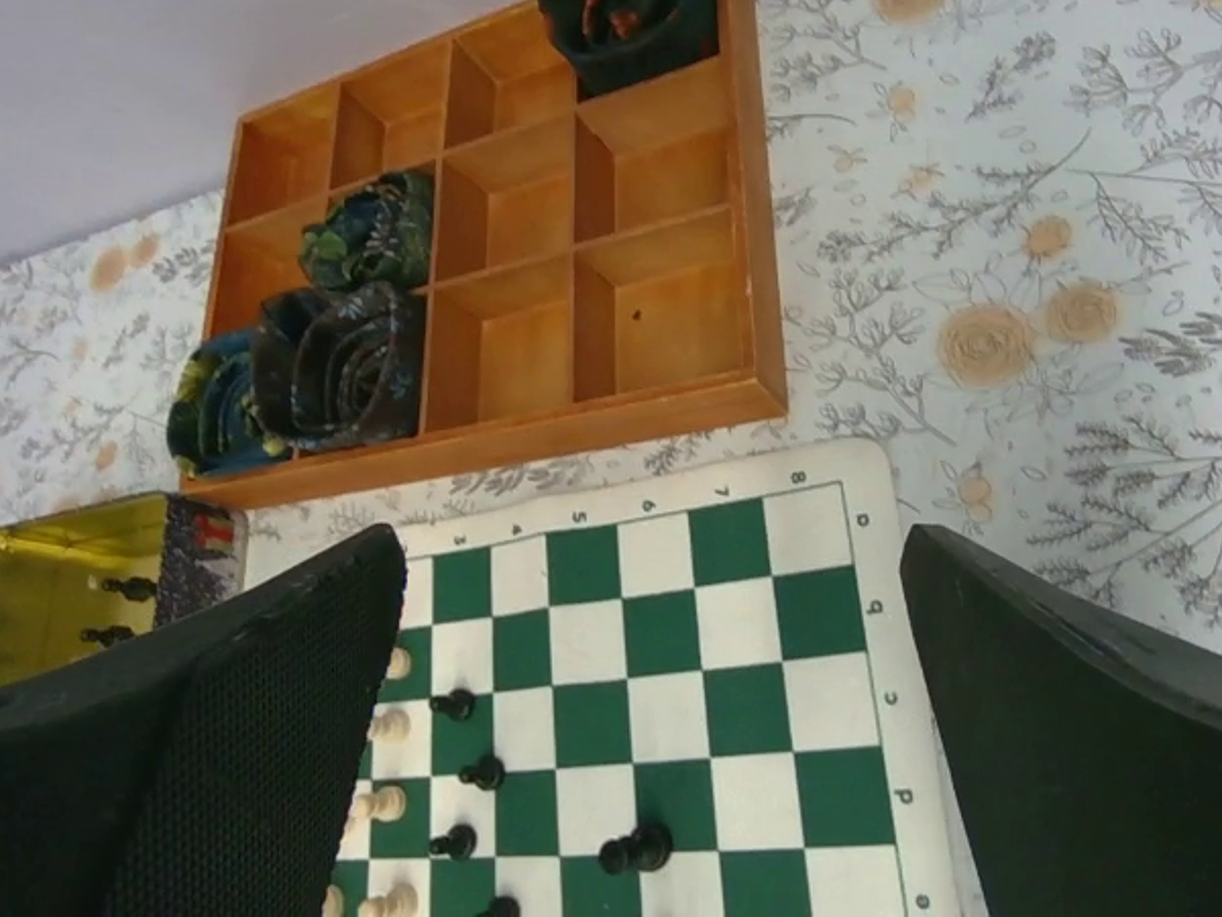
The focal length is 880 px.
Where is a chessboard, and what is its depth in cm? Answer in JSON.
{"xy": [660, 626], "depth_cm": 40.5}
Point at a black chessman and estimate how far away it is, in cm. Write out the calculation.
Location: (642, 850)
Opposite edges: (600, 852), (671, 845)
Span in pixels = sqrt((671 - 600)^2 + (852 - 845)^2) = 71 px
True span: about 3.0 cm
Depth = focal length * true span / span in pixels = 880 * 3.0 / 71 = 37.2 cm
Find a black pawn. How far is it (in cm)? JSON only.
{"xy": [457, 844], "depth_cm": 40.7}
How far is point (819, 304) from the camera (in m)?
0.422
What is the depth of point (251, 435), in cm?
47.4
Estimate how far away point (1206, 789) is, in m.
0.068
